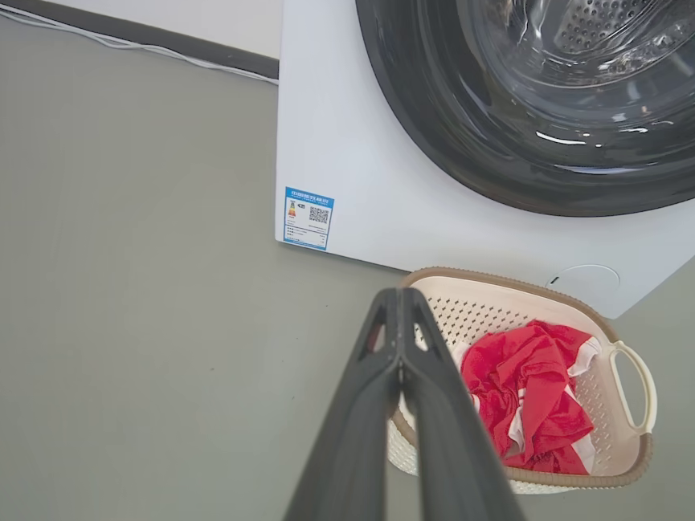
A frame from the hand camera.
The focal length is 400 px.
depth from camera for pixel (355, 95)
In inches, please. about 17.0 inches
I'd like to know the distance between pixel (251, 372) and pixel (355, 95). In inches, please. about 14.7 inches
What's the range from the camera to pixel (136, 282) (inches)? about 23.9 inches
What depth does the camera see pixel (18, 96) at (inches)? about 32.9 inches
Judging from the image, how far is pixel (266, 174) from pixel (18, 96) (inches)? about 20.6 inches
Distance from pixel (52, 257) to pixel (136, 282) (inches)? about 5.0 inches
